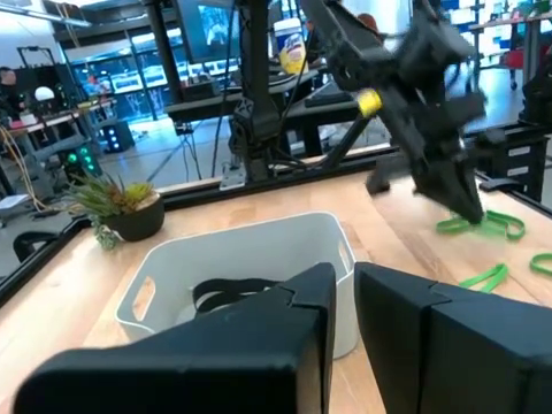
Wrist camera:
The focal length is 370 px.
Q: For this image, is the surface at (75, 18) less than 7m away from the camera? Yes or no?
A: yes
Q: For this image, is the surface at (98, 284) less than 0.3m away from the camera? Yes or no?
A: no
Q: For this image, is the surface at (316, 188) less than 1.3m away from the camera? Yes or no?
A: yes
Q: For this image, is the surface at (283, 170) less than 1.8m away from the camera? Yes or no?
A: yes
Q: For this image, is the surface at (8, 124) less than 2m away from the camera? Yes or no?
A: no
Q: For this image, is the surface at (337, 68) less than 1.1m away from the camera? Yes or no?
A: yes
